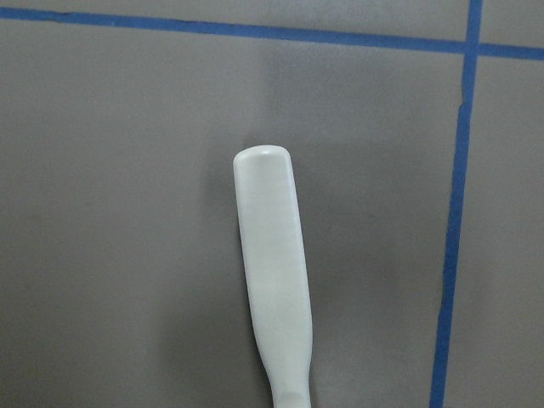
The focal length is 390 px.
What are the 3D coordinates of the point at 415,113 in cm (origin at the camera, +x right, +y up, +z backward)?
(10.1, 6.3, -27.9)

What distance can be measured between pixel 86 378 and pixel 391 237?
0.244 meters

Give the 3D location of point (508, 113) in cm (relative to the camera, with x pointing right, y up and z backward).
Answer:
(16.5, 6.3, -27.5)

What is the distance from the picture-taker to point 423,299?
274 millimetres

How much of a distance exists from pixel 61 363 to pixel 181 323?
9.5cm

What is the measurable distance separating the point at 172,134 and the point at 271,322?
151 mm

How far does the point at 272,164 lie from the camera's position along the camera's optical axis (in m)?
0.248

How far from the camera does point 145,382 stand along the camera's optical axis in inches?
11.17

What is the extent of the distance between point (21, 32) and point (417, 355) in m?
0.376

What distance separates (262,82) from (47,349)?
0.829ft

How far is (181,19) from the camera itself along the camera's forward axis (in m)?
0.290

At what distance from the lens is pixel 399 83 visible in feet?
0.919

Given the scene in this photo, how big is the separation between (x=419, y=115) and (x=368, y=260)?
0.109 meters

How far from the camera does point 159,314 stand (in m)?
0.285

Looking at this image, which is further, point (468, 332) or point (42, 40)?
point (42, 40)

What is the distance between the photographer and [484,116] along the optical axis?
0.276m

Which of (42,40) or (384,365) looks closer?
(384,365)

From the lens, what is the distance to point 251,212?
0.805ft

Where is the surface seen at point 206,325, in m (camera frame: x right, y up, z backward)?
(-0.047, -0.089, -0.282)

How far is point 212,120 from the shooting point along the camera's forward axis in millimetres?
287
